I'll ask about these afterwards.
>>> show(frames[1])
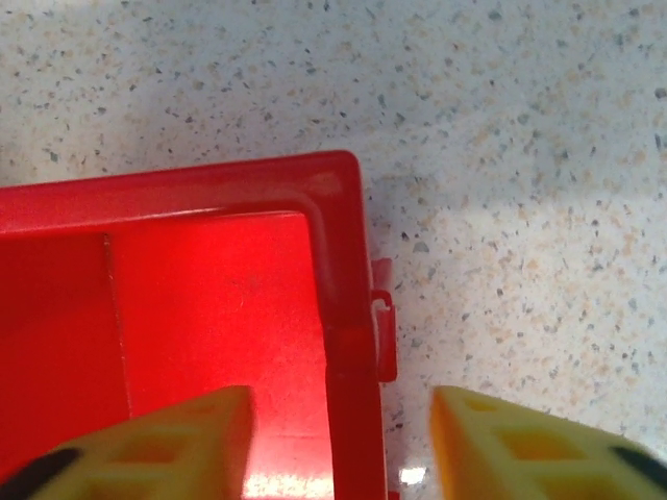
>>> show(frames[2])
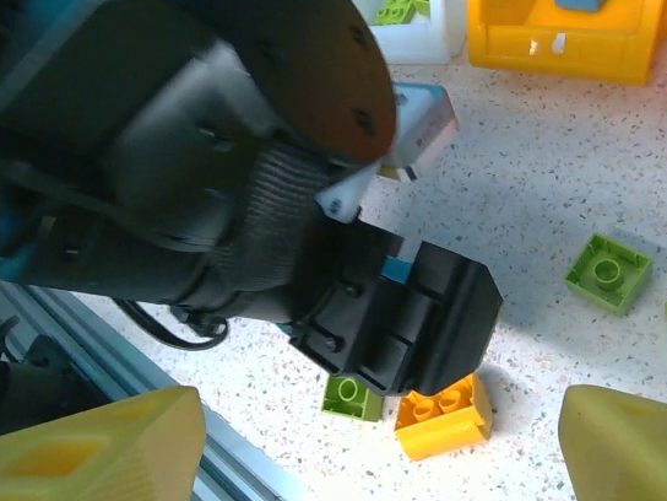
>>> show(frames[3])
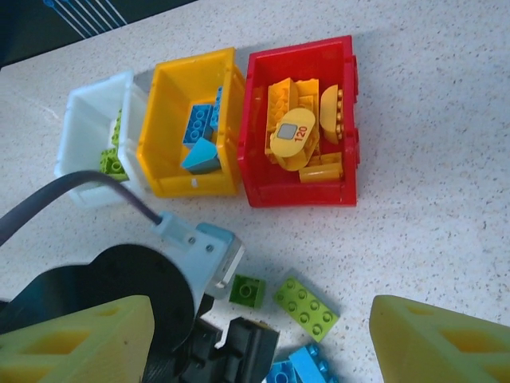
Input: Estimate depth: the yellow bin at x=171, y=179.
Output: About 39.7 centimeters
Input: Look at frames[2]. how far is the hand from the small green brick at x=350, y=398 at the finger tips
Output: About 21.5 centimeters
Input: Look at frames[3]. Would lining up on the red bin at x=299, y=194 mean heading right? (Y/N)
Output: Y
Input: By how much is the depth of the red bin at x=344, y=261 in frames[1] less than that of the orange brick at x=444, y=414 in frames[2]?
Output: 17.4 centimeters
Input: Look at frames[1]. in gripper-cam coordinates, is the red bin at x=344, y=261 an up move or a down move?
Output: Up
